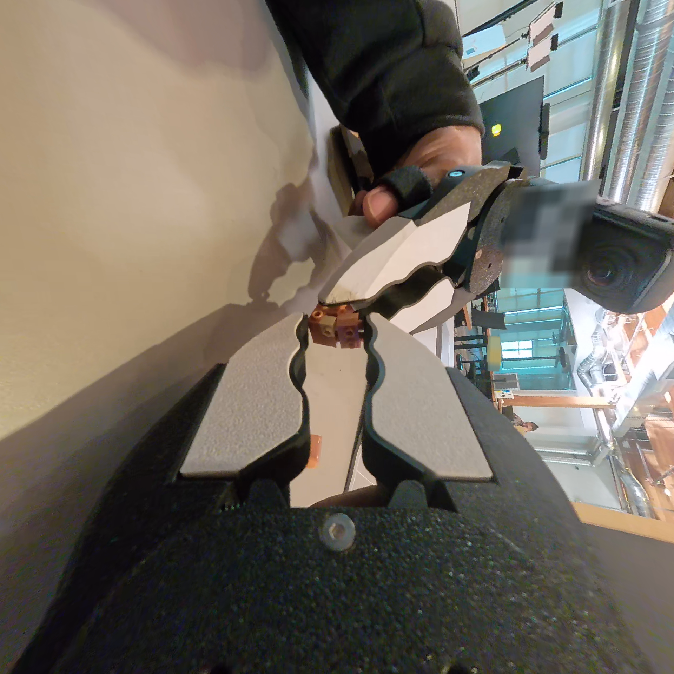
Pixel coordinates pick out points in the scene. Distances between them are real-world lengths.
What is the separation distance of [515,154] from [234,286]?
4.40 metres

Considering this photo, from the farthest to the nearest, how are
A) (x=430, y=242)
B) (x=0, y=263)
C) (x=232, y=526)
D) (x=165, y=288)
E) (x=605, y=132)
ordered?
(x=605, y=132)
(x=430, y=242)
(x=165, y=288)
(x=0, y=263)
(x=232, y=526)

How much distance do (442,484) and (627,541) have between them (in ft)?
2.03

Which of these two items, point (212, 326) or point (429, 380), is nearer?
point (429, 380)

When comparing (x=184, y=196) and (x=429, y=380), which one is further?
(x=184, y=196)

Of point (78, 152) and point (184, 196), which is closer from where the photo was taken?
point (78, 152)

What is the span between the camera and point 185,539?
48 millimetres

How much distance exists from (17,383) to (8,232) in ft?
0.15

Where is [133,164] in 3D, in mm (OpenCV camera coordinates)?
(-82, -69, 114)

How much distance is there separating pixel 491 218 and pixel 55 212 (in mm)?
195

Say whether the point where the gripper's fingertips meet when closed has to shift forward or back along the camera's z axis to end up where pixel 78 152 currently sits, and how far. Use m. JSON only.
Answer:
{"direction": "back", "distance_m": 0.045}

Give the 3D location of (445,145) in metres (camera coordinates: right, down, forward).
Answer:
(0.069, -0.122, 0.180)

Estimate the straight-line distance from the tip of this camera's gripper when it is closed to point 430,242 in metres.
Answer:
0.06

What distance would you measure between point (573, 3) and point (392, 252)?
6.76 m

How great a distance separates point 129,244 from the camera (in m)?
0.11

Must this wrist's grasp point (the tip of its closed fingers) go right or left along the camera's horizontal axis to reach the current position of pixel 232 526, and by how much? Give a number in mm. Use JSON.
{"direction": "left", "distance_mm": 18}

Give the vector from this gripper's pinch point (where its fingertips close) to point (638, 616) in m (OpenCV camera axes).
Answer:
(0.401, 0.383, 0.233)

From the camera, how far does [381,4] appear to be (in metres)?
0.18

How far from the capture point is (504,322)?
118.07 inches

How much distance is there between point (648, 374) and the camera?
382.7 centimetres

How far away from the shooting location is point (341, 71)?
0.20m

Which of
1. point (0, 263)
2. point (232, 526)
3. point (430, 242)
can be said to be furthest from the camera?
point (430, 242)

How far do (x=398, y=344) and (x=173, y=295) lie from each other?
0.10m

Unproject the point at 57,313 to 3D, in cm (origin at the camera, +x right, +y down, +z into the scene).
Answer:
(-8.9, -0.7, 9.0)

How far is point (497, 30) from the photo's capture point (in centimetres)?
166.0

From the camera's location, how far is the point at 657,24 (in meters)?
3.02

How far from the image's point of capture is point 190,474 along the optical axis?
6.2 cm
